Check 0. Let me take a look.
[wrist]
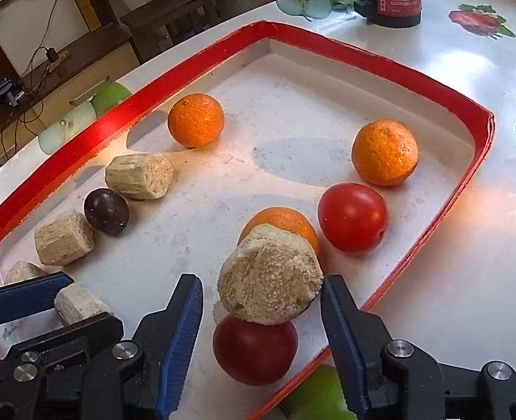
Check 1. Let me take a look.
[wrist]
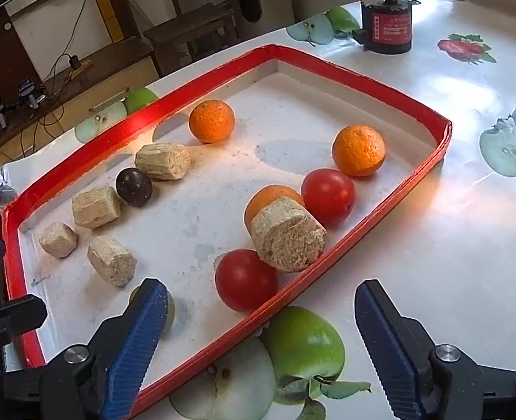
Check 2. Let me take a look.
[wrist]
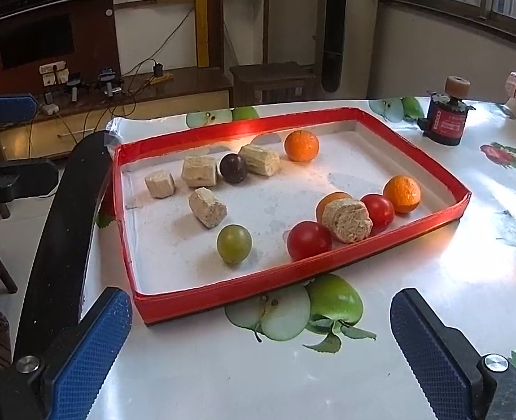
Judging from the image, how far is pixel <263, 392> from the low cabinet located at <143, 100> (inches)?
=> 69.0 in
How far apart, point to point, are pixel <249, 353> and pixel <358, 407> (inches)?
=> 2.9 in
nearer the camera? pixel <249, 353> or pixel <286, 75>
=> pixel <249, 353>
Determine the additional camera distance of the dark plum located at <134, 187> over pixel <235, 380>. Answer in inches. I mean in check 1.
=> 2.9 in
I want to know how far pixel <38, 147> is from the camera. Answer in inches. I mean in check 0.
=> 9.9 in
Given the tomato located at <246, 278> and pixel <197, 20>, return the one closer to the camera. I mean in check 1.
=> the tomato located at <246, 278>
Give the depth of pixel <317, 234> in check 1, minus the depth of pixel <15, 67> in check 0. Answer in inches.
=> -52.6 in
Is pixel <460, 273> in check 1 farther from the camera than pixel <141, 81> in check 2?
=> nope
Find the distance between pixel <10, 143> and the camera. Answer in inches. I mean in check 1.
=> 54.1 in
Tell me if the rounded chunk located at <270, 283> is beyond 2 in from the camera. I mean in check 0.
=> yep
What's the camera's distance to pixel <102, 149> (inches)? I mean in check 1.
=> 10.8 in
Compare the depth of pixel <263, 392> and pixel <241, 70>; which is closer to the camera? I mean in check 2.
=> pixel <263, 392>
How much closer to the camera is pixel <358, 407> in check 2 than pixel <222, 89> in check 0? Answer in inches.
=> 3.5 in
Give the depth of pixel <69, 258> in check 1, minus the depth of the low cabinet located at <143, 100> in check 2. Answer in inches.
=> -57.3 in
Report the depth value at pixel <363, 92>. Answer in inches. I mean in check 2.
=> 80.2 in
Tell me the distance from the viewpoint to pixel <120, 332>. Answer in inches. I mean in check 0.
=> 5.6 in
